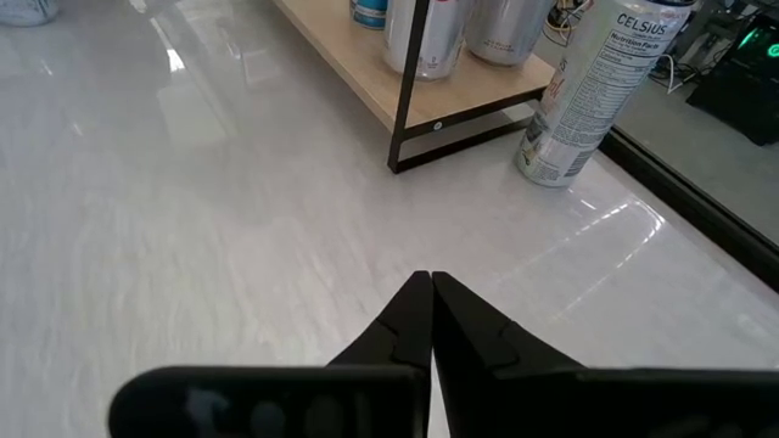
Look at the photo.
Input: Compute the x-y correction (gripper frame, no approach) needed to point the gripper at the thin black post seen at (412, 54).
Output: Right 2 mm / up 68 mm.
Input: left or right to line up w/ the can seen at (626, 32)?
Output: Right.
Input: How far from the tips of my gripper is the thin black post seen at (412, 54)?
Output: approx 194 mm
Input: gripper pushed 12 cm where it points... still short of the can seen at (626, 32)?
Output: yes
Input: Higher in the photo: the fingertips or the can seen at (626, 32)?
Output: The can seen at (626, 32).
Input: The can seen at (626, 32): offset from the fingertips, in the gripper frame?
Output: Right 134 mm / up 81 mm / forward 174 mm.
